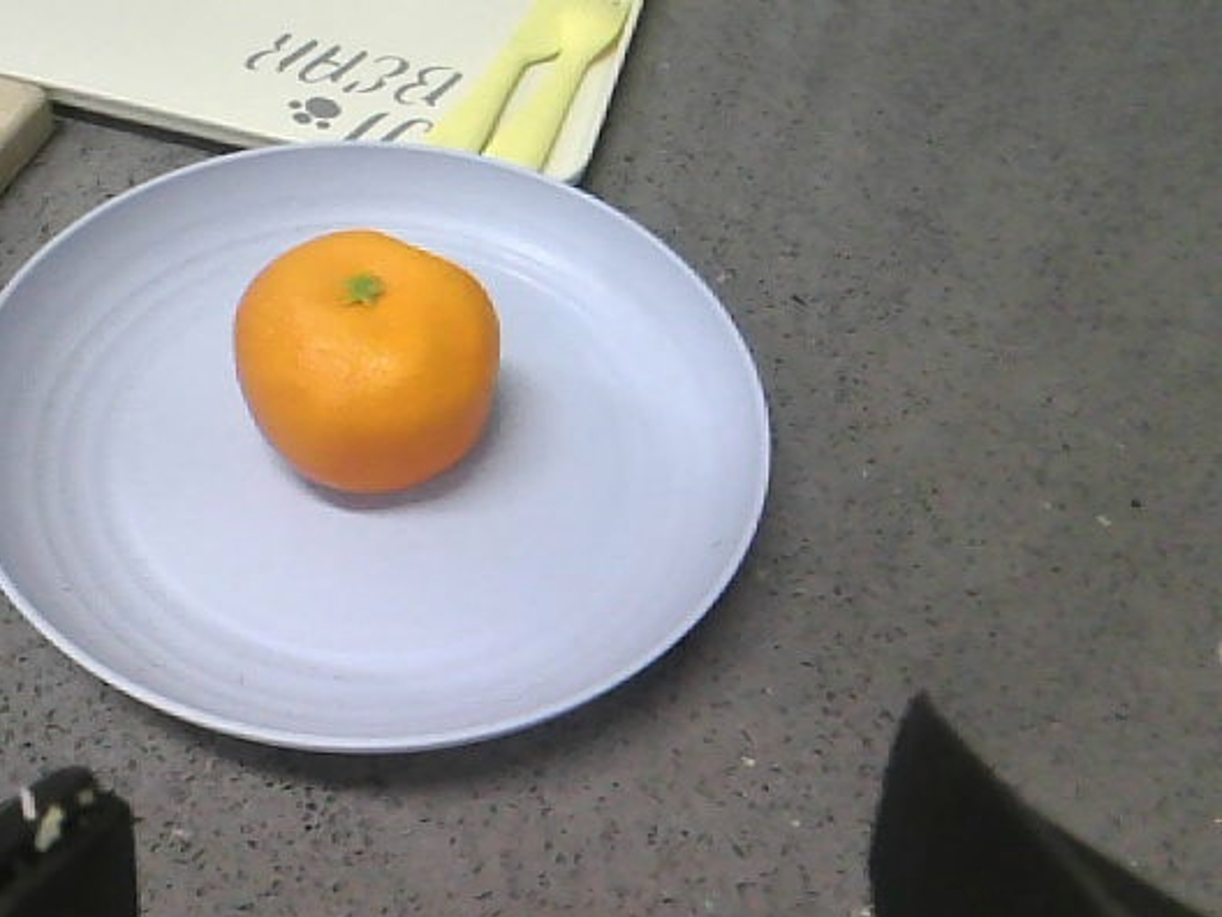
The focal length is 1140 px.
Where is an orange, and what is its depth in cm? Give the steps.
Pixel: (366, 336)
Opposite edges: (366, 230), (366, 492)
Size in pixels = 492 - 230 = 262 px
True size ≈ 7.2 cm
Distance = focal length × true size / size in pixels = 1140 × 7.2 / 262 = 31.3 cm
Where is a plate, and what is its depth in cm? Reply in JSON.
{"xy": [278, 612], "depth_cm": 30.7}
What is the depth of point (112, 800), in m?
0.11
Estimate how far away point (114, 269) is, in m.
0.36
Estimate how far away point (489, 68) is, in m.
0.47
